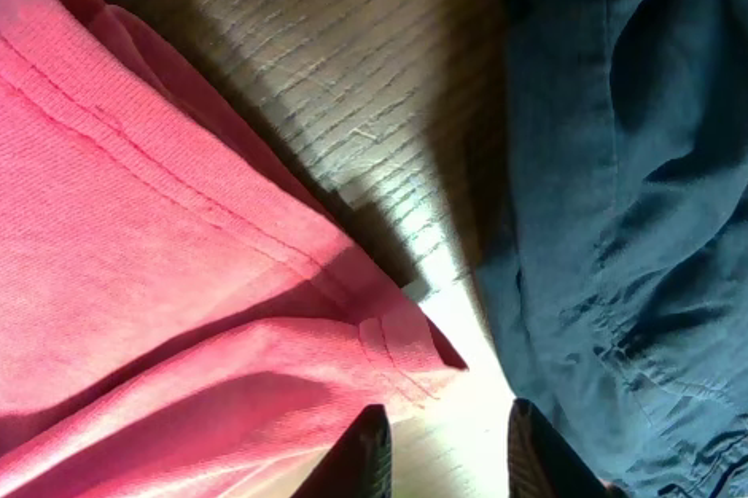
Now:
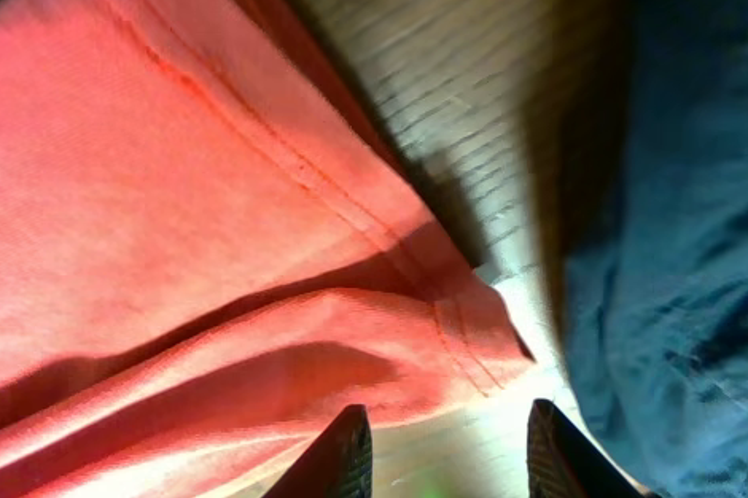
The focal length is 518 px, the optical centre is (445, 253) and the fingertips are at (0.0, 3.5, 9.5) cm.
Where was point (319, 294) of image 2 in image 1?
[249, 327]
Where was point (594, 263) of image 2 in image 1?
[502, 272]
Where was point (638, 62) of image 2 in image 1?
[512, 87]
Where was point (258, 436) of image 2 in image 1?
[202, 473]
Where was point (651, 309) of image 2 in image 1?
[569, 309]
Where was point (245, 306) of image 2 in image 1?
[177, 345]
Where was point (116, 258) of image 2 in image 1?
[37, 312]
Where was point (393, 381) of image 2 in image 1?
[330, 402]
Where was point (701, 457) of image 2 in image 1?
[646, 444]
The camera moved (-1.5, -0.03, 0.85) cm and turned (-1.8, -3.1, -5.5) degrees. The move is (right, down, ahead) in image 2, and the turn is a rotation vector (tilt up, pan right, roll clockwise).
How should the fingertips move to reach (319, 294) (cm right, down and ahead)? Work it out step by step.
Match in image 1: (249, 327)
Lens distortion: small
With the camera's turn undone = (249, 327) rotated by (1.8, 3.1, 5.5) degrees = (276, 292)
Parallax in x = 276 − 319 = -43 px
Pixels from centre = 276 − 445 = -169 px
Depth = (focal length × move right − pixels from centre × move ahead) ÷ parallax = (518 × (-1.5) − (-169) × 0.85) ÷ (-43) = (-777 − (-143.65)) ÷ (-43) = -633.35 ÷ (-43) = 14.7 cm
Right of the camera = (x − centre x) × depth ÷ focal length = (319 − 445) × 14.7 ÷ 518 = -3.6 cm
Down from the camera = (y − centre y) × depth ÷ focal length = (294 − 253) × 14.7 ÷ 518 = 1.2 cm
From the fingertips = (right, down, depth) − fingertips = (-3.6, 1.2, 14.7) − (0.0, 3.5, 9.5) = (-3.6, -2.3, 5.2) cm
Between the fingers? no
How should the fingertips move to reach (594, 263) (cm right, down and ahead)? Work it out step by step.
Match in image 1: (502, 272)
Lens distortion: small
With the camera's turn undone = (502, 272) rotated by (1.8, 3.1, 5.5) degrees = (529, 263)
Parallax in x = 529 − 594 = -65 px
Pixels from centre = 529 − 445 = 84 px
Depth = (focal length × move right − pixels from centre × move ahead) ÷ parallax = (518 × (-1.5) − 84 × 0.85) ÷ (-65) = (-777 − 71.4) ÷ (-65) = -848.4 ÷ (-65) = 13.1 cm
Right of the camera = (x − centre x) × depth ÷ focal length = (594 − 445) × 13.1 ÷ 518 = 3.8 cm
Down from the camera = (y − centre y) × depth ÷ focal length = (263 − 253) × 13.1 ÷ 518 = 0.3 cm
From the fingertips = (right, down, depth) − fingertips = (3.8, 0.3, 13.1) − (0.0, 3.5, 9.5) = (3.8, -3.2, 3.6) cm
Between the fingers? no
